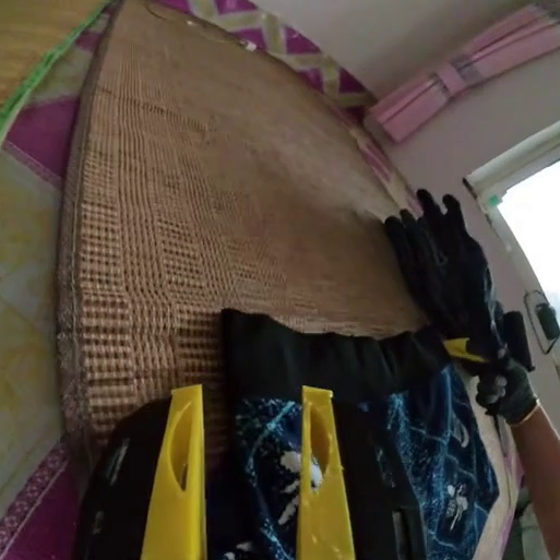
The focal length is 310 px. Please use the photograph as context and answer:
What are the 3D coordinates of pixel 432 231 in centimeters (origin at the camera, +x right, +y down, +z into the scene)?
(35.0, -12.9, 68.8)

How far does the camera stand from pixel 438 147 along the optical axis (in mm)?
1851

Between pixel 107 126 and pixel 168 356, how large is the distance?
281 mm

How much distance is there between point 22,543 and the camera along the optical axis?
0.261 feet

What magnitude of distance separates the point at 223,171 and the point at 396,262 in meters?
0.48

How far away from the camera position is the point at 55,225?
200 mm

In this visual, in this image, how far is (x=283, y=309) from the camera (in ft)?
1.04

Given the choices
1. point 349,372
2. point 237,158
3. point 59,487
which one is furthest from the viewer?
point 237,158

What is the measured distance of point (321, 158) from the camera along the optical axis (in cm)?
77.5

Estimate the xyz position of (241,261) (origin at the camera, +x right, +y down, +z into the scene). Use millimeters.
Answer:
(-38, -19, 315)

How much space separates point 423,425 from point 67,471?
1.368 ft

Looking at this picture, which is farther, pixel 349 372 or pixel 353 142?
pixel 353 142

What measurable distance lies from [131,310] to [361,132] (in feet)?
6.56

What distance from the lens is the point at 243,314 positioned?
24.3 cm

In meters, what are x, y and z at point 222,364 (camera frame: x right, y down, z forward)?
(-0.044, 0.062, 0.223)

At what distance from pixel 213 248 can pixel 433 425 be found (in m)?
0.37

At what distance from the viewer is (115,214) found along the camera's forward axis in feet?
0.79

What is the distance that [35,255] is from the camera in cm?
17.8

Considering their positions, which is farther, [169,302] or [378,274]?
[378,274]

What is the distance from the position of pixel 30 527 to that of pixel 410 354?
483mm

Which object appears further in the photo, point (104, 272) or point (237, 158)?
point (237, 158)

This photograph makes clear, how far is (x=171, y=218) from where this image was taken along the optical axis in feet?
0.93

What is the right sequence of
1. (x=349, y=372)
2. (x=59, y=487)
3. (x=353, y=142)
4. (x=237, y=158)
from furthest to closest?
(x=353, y=142) > (x=237, y=158) > (x=349, y=372) > (x=59, y=487)
